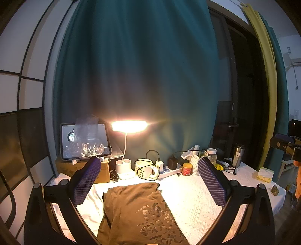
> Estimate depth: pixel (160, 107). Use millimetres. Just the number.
555
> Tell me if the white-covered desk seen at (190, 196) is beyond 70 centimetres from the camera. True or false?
false
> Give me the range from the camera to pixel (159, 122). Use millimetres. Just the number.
579
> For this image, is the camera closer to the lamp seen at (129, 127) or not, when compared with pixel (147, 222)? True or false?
false
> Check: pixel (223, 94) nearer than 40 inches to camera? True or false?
true
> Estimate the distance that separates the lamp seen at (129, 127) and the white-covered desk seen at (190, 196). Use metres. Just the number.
0.421
